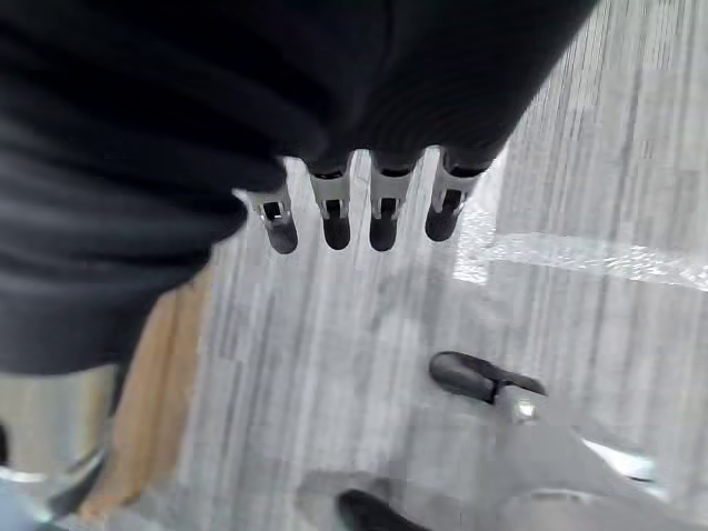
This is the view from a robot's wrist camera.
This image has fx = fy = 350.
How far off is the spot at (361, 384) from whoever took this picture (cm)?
Roughly 67.3 cm from the viewpoint.
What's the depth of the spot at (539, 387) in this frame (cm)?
I'd say 57.5 cm.
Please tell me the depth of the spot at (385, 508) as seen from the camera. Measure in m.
The camera is 0.584 m from the spot at (385, 508).
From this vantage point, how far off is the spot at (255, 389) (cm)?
About 71.4 cm.
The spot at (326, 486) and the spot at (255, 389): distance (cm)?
Around 23.6 cm.
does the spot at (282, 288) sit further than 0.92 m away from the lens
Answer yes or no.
no
